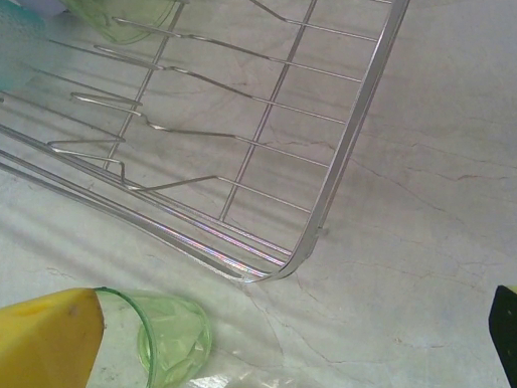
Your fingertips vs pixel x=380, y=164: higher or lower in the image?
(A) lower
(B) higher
A
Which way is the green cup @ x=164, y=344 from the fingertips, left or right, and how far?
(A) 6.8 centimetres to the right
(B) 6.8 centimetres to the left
B
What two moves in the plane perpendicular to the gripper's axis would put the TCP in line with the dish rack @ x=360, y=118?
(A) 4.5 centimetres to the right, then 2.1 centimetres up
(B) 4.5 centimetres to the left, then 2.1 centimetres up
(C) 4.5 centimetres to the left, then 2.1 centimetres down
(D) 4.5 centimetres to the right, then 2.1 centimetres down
D
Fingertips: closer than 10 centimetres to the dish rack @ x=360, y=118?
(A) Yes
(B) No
B
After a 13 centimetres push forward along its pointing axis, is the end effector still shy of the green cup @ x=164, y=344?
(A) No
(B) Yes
A
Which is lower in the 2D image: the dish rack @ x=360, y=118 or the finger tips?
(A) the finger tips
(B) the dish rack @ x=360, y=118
A
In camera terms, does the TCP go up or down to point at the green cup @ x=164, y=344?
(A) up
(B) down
B
